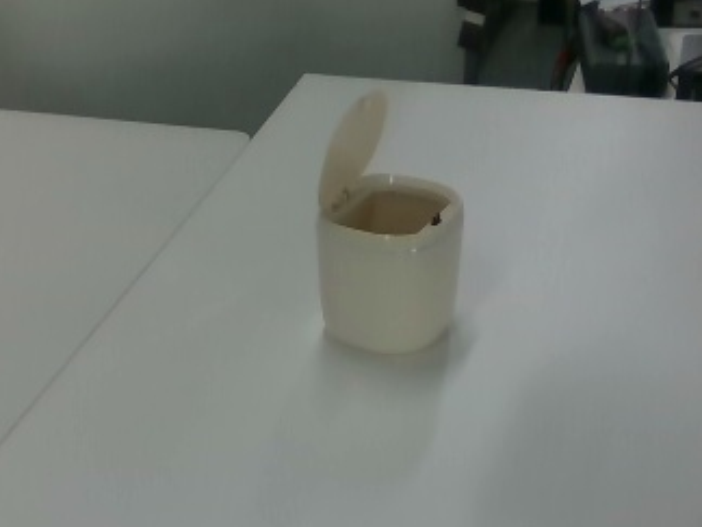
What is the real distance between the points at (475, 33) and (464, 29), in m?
0.010
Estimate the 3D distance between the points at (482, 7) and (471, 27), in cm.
3.7
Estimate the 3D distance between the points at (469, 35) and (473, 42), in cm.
0.7
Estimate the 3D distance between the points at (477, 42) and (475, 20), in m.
0.023
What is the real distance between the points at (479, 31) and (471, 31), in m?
0.009
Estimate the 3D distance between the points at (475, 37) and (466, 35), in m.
0.008
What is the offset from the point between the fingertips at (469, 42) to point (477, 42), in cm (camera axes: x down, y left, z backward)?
0.3, -0.5, 1.2
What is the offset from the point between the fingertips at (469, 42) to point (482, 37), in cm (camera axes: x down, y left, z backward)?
0.0, -0.8, 1.4
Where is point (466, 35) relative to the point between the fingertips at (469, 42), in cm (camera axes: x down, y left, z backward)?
-0.1, 0.5, 1.6
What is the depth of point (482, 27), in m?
1.106
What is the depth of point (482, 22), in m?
1.103
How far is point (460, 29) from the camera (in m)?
1.116
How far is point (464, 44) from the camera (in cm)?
112.2
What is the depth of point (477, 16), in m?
1.094
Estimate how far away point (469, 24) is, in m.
1.102
